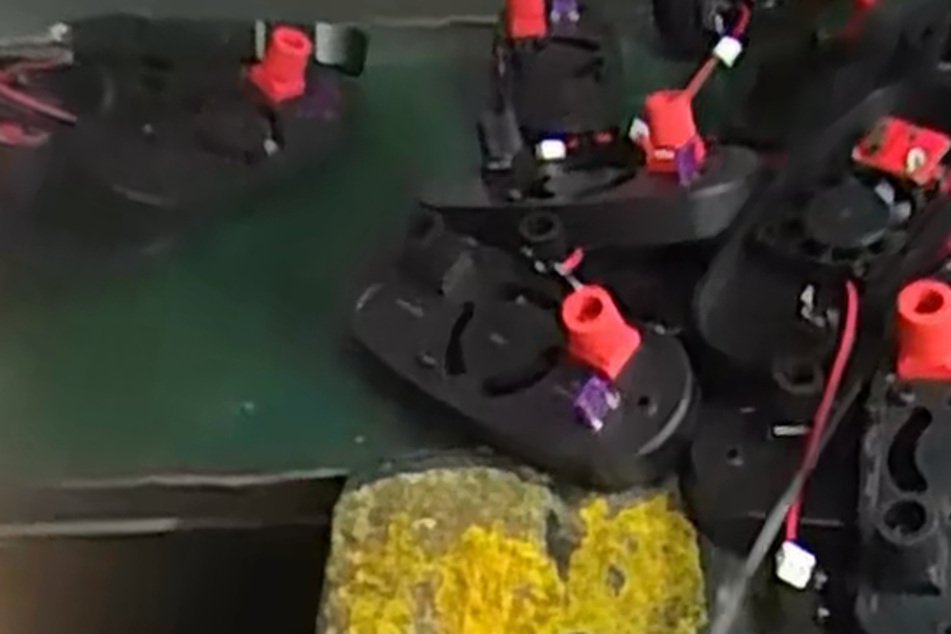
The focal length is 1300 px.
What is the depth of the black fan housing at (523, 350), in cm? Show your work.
Edges: (389, 266), (677, 458)
Physical size ≈ 9.8 cm
Size in pixels = sqrt((677 - 389)^2 + (458 - 266)^2) = 346 px
Depth = focal length * physical size / size in pixels = 1300 * 9.8 / 346 = 36.8 cm
